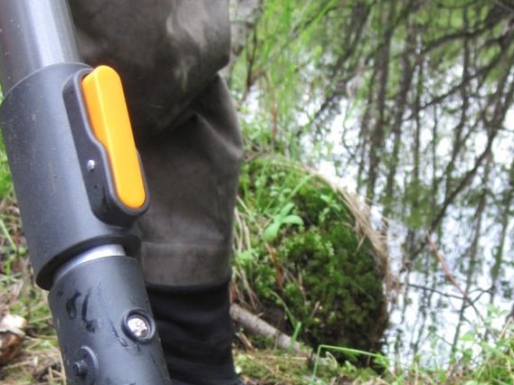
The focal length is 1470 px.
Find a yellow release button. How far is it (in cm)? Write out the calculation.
Pixel: (115, 134)
Opposite edges: (98, 66), (137, 210)
Span in pixels = sqrt((137 - 98)**2 + (210 - 66)**2) = 149 px
Real span ~ 6.3 cm
Depth = focal length * real span / span in pixels = 1470 * 6.3 / 149 = 62.2 cm
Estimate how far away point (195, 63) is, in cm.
76.4
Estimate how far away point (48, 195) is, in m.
0.62
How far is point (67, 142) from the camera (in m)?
0.62
